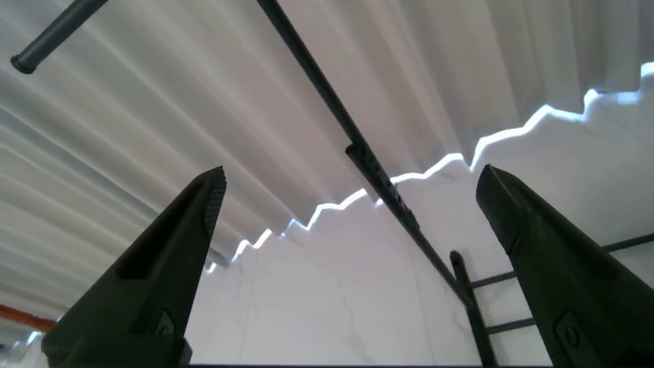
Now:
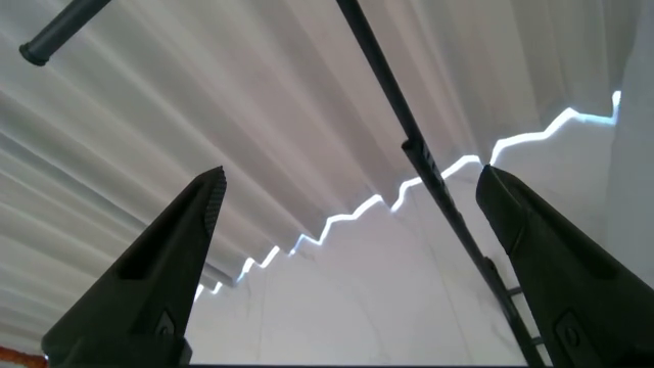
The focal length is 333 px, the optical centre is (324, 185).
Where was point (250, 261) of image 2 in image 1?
[245, 242]
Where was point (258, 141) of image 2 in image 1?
[249, 131]
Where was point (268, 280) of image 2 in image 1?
[259, 261]
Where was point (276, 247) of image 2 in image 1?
[268, 230]
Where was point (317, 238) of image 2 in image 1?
[305, 224]
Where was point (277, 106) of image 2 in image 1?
[267, 100]
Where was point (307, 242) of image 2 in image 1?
[296, 227]
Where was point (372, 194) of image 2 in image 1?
[359, 188]
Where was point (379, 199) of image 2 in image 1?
[365, 193]
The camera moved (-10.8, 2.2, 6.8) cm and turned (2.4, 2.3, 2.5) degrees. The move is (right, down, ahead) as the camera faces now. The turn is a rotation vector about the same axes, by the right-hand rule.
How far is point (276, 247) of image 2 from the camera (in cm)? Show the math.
Same point in image 1: (268, 230)
Lens distortion: small
Corrected for the turn = (268, 230) rotated by (-2.4, -2.3, -2.5) degrees = (256, 247)
Shift in x = 256 - 276 = -20 px
Pixels from centre = 256 - 324 = -68 px
Depth = (focal length * move right - pixels from centre * move ahead) / shift = (333 * (-10.8) - (-68) * 6.8) / (-20) = (-3596.4 - (-462.4)) / (-20) = -3134 / (-20) = 156.7 cm
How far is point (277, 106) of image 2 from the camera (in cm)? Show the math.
Same point in image 1: (267, 100)
Lens distortion: small
Corrected for the turn = (267, 100) rotated by (-2.4, -2.3, -2.5) degrees = (250, 117)
Shift in x = 250 - 277 = -27 px
Pixels from centre = 250 - 324 = -74 px
Depth = (focal length * move right - pixels from centre * move ahead) / shift = (333 * (-10.8) - (-74) * 6.8) / (-27) = (-3596.4 - (-503.2)) / (-27) = -3093.2 / (-27) = 114.6 cm
